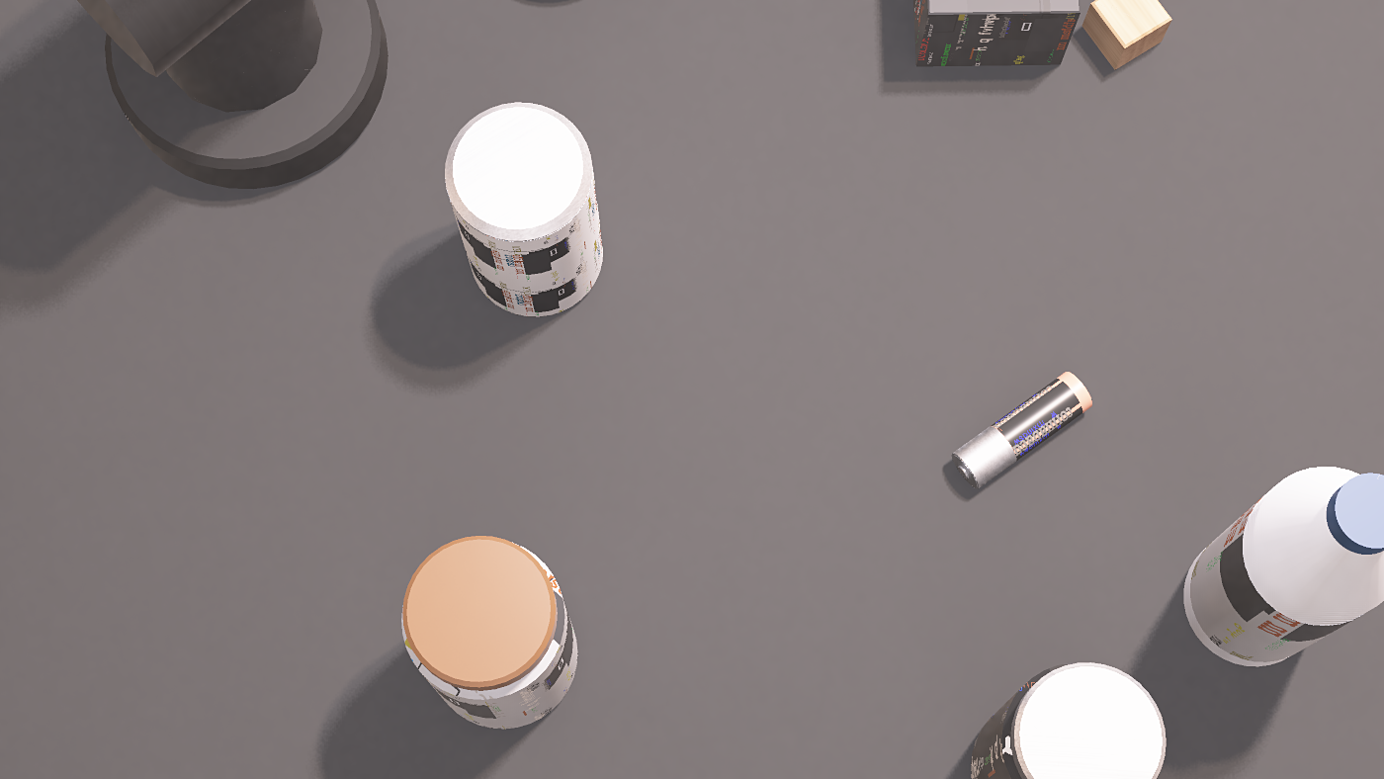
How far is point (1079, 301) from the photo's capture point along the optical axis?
110.1 cm

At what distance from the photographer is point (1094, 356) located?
3.589 feet

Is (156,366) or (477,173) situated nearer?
(477,173)

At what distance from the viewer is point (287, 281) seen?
110.5cm

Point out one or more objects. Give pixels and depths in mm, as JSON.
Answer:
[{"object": "bottle", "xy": [1290, 567], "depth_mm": 910}, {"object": "battery", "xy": [1022, 429], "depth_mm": 1063}]

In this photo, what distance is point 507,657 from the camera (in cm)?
92.4

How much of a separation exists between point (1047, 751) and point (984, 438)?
0.654 feet

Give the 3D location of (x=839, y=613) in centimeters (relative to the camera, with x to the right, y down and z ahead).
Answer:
(7.0, 10.7, 106.1)

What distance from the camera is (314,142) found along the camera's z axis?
109.0cm

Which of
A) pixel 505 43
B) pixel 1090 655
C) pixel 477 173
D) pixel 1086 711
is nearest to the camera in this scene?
pixel 1086 711

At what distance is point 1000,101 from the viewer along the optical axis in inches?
44.47

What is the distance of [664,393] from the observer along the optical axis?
1089 mm

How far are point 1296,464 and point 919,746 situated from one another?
23.0cm

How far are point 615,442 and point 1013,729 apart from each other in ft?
0.867

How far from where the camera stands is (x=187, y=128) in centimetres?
108.9

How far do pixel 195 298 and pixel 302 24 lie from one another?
14.9cm

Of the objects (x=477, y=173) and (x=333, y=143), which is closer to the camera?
(x=477, y=173)

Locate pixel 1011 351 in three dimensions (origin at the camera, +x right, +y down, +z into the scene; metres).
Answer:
(0.157, -0.019, 1.095)
